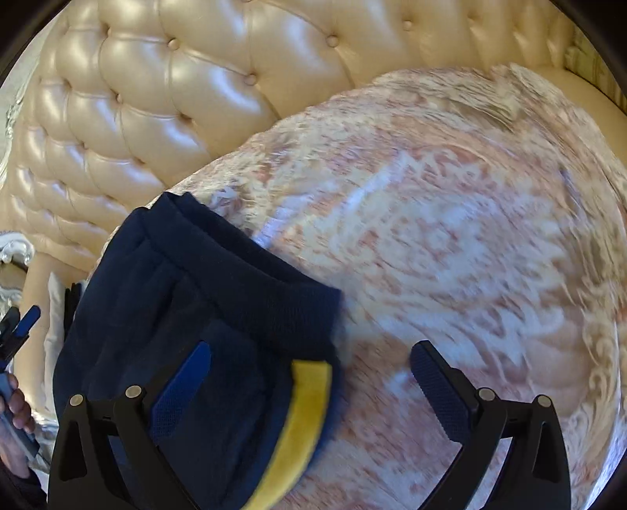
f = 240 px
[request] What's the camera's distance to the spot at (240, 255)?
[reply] approximately 156 millimetres
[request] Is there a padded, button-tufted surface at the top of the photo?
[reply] Yes, there is.
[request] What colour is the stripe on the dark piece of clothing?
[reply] Yellow
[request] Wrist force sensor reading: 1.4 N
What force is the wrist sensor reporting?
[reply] 1.4 N
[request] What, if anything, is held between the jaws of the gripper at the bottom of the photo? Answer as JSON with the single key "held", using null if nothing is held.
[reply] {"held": null}
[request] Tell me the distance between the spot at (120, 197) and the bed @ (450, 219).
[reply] approximately 533 millimetres
